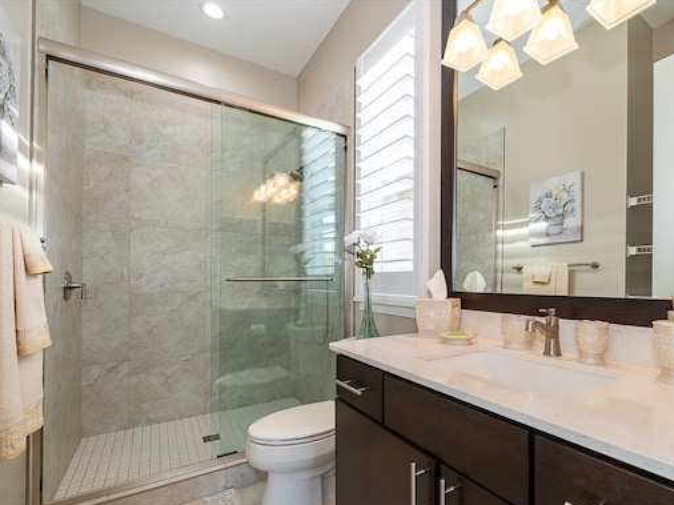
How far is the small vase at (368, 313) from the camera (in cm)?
160.6
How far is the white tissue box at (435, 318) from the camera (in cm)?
137.7
